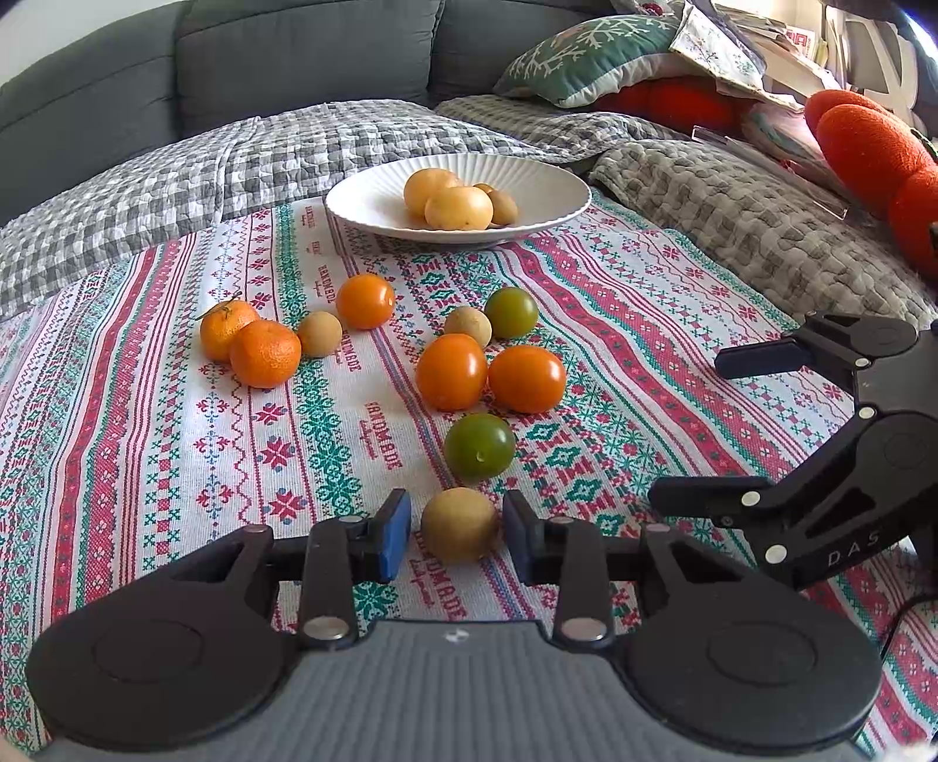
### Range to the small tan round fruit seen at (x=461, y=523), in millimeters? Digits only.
140

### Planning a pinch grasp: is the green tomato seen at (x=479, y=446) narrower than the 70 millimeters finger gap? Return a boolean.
true

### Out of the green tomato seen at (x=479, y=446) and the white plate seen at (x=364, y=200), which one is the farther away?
white plate

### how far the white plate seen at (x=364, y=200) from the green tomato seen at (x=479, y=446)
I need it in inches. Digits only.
10.7

